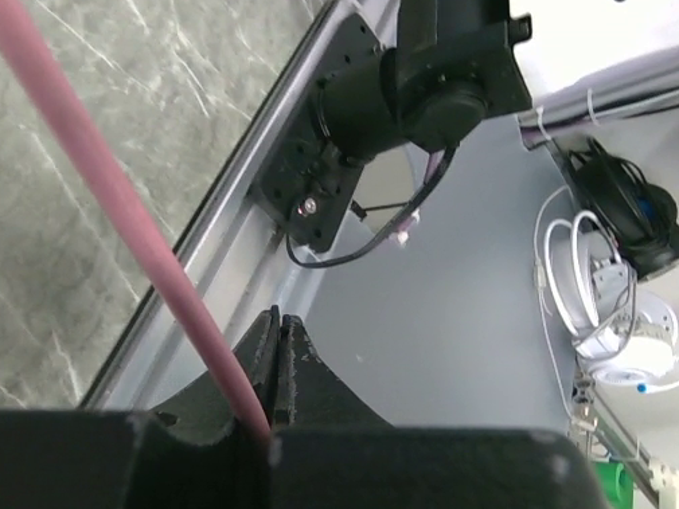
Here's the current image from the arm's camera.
[request] distance camera the surface at (500,388)
(Unit: centimetres)
[reply] 51.5 cm
[request] between the surface at (637,164) and the surface at (225,301) which is further from camera
[reply] The surface at (637,164)
[request] From the camera, how far is the surface at (413,388), in centimetres?
[reply] 41.1 cm
[request] Does the surface at (675,228) lie beyond 100 cm of the camera? Answer yes or no.
[reply] No
[request] Tell me the distance from the viewpoint to the surface at (191,85). (Unit: centimetres)
[reply] 30.5 cm
[request] What is the distance between the camera and the surface at (316,404), in centimetres?
[reply] 8.2 cm
[request] What is the distance between the surface at (413,388) and the surface at (500,388), measured point to point, in centimetres?
[reply] 14.5 cm
